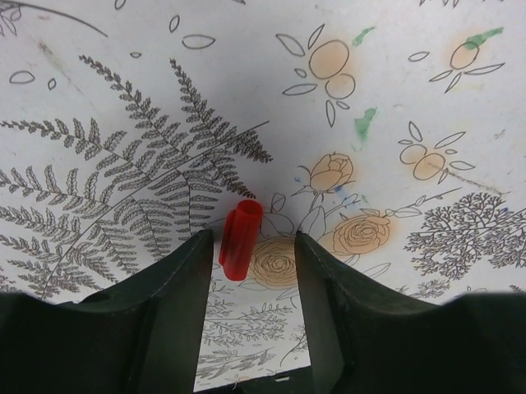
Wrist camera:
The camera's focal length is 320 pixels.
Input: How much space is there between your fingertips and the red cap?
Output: 1.9cm
